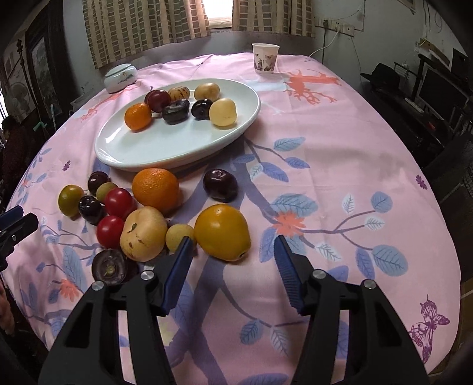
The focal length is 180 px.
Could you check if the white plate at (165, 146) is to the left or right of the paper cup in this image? left
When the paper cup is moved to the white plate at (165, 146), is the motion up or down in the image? down
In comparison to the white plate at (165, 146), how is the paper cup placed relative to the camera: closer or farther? farther
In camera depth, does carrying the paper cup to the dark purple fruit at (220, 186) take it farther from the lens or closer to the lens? closer
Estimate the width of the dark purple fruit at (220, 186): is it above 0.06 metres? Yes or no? no
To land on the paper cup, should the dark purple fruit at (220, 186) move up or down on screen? up
